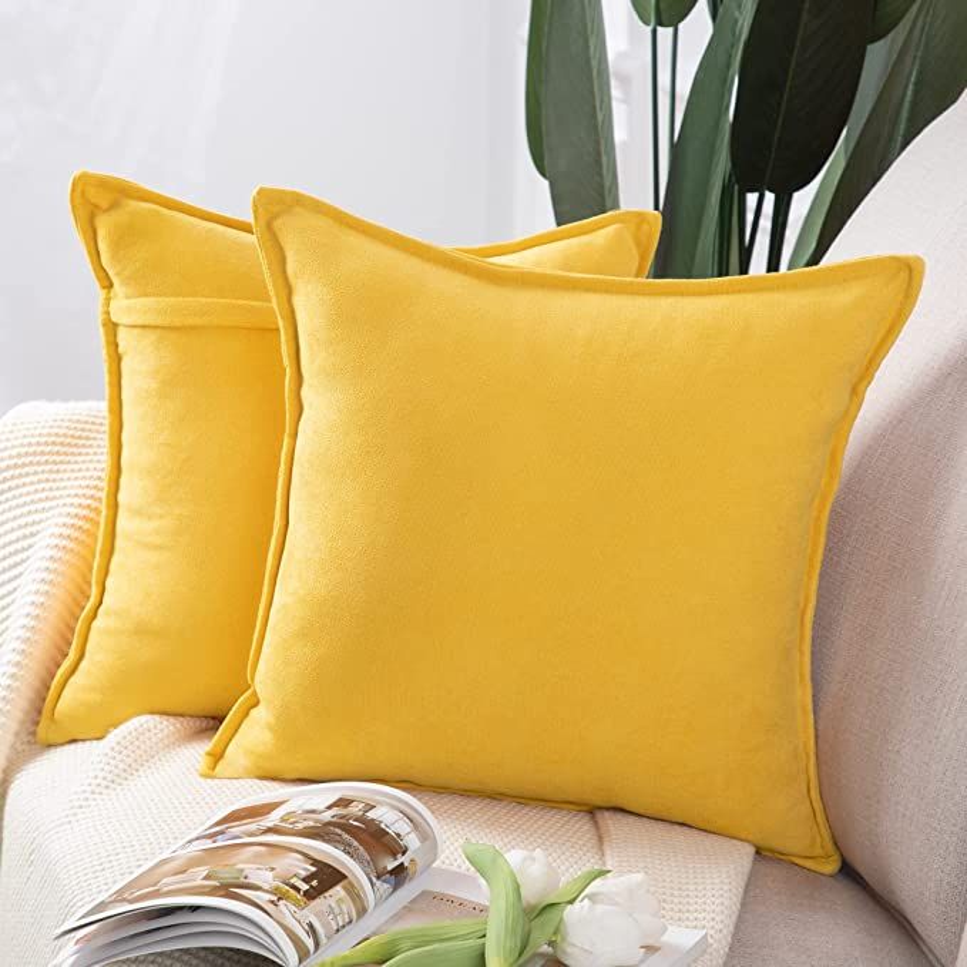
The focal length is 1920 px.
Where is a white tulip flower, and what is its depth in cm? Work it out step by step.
Location: (631, 902)
Edge pixels: (600, 879), (665, 929)
Size in pixels = √((665 - 600)² + (929 - 879)²) = 82 px
Physical size ≈ 5.0 cm
Distance from the camera = focal length × physical size / size in pixels = 1920 × 5.0 / 82 = 117.1 cm
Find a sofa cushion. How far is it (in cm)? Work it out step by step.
Location: (205, 446)
Edge pixels: (60, 741), (248, 224)
Size in pixels = √((248 - 60)² + (741 - 224)²) = 550 px
Physical size ≈ 46.0 cm
Distance from the camera = focal length × physical size / size in pixels = 1920 × 46.0 / 550 = 160.6 cm
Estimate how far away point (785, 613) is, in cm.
140.2
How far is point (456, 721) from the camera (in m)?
1.42
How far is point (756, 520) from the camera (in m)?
1.39
